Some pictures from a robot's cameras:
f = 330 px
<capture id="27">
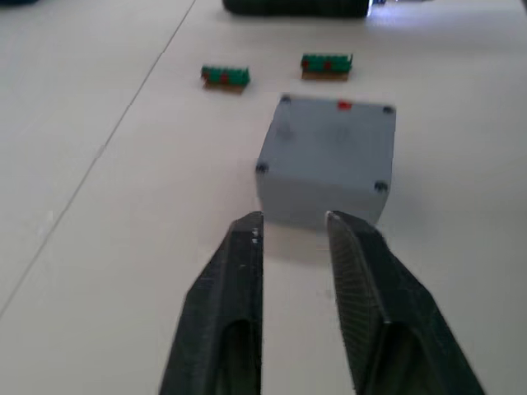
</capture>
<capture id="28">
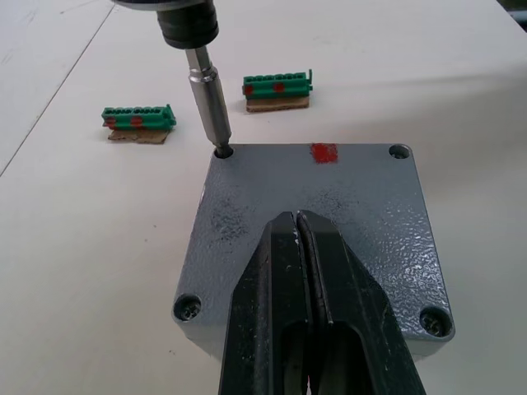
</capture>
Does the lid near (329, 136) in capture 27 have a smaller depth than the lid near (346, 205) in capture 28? no
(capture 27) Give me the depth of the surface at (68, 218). 0.243 m
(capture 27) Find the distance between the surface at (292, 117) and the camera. 0.198 m
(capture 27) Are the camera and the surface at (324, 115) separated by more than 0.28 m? no
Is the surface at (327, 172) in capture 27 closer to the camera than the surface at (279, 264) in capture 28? no
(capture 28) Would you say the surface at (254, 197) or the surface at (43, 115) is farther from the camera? the surface at (43, 115)
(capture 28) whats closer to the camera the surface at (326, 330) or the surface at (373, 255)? the surface at (326, 330)
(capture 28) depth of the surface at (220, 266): 0.102 m
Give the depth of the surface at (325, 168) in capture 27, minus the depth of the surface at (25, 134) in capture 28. -0.050 m
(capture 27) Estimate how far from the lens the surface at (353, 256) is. 0.071 m
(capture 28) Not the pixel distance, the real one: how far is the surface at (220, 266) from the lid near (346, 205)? 0.048 m
